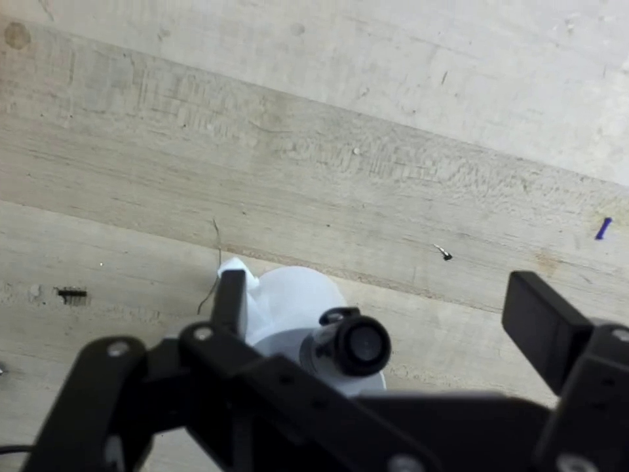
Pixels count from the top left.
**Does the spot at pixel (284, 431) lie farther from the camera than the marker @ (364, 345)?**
No.

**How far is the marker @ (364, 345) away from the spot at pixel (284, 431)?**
2.7 inches.

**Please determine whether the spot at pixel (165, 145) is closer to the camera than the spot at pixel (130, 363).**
No.

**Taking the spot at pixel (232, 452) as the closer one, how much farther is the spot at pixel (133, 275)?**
6.6 inches.

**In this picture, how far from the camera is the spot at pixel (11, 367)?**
10.9 inches.

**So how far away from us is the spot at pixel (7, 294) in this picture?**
10.4 inches.

